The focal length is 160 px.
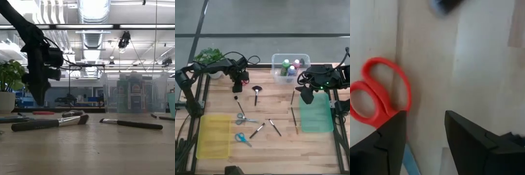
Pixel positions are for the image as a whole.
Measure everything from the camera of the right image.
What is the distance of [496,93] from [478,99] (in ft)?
0.056

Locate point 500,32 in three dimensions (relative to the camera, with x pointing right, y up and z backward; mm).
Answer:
(51, 46, -140)

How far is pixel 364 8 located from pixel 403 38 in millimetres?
38

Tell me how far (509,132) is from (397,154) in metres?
0.120

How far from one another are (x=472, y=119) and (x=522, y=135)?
5.1 cm

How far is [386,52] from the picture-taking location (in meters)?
0.125

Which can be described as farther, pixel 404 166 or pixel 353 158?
pixel 404 166

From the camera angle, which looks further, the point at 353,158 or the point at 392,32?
the point at 392,32

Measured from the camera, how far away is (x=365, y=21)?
11.9 centimetres

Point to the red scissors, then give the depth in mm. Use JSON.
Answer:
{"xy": [378, 92], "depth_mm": 125}

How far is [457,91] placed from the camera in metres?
0.142

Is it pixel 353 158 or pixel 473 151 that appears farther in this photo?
pixel 473 151

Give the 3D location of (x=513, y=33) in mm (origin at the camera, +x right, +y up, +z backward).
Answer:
(62, 45, -142)

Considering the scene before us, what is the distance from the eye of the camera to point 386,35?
123 millimetres

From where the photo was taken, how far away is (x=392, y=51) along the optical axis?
0.126 m

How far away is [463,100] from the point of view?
14.4 cm

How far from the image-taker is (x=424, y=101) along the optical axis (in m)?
0.138

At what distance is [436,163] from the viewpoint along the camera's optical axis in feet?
0.492
